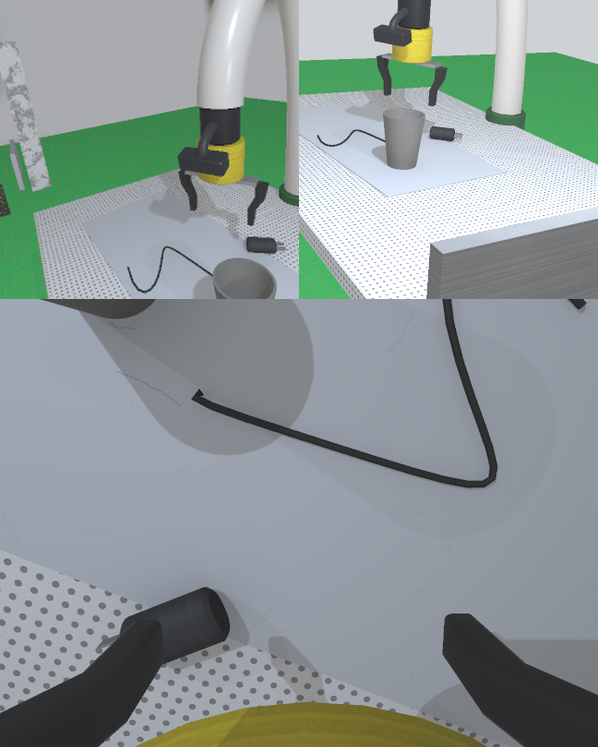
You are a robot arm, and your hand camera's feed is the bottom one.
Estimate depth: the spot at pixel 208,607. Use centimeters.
Approx. 18.5cm.
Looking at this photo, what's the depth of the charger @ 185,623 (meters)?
Approx. 0.184m.
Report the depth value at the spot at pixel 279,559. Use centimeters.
Approx. 20.1cm.
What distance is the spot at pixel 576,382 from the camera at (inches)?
Approx. 7.2in.
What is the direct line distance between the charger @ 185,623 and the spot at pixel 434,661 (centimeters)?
Approx. 13.6cm.
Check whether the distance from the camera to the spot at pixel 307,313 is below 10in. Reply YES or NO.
YES.
